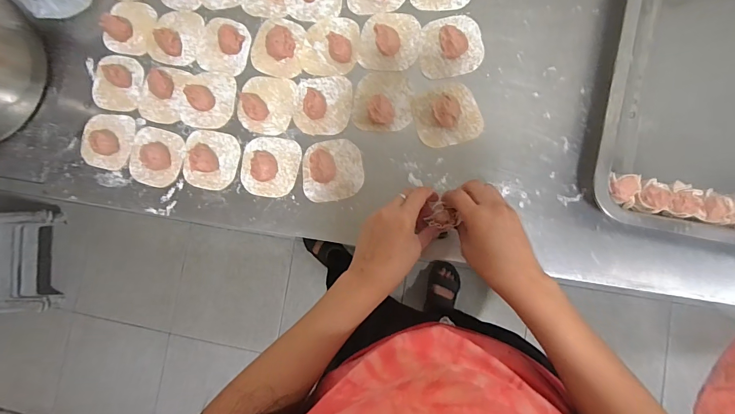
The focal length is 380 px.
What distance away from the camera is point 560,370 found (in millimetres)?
331

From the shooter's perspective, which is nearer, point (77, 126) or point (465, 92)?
point (465, 92)

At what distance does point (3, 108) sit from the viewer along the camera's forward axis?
53.7cm

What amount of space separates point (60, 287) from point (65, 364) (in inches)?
10.50

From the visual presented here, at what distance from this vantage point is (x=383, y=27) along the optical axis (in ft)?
1.559

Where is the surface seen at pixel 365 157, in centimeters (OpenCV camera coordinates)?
(-0.3, -6.4, 48.1)

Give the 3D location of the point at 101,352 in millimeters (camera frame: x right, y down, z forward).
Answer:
(-950, 518, 1349)

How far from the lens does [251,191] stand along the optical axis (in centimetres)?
49.9

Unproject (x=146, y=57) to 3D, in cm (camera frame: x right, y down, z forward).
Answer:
(-31.1, -21.0, 53.0)

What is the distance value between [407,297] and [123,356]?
103.6cm

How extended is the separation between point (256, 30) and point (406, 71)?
0.217 metres

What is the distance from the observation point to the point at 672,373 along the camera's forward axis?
110.2cm

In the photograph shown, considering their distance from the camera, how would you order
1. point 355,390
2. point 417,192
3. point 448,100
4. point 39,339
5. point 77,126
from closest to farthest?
point 355,390
point 417,192
point 448,100
point 77,126
point 39,339

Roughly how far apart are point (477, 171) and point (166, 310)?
4.214ft

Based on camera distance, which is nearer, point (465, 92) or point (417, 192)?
point (417, 192)

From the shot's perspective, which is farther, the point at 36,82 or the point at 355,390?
the point at 36,82

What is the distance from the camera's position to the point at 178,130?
524 mm

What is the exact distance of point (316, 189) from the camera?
0.486 m

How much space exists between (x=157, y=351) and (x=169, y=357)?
0.146 feet

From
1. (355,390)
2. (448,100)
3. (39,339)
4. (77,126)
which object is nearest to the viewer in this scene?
(355,390)

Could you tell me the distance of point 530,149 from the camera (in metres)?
0.454

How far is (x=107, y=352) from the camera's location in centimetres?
134.8

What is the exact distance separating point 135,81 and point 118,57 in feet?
0.163
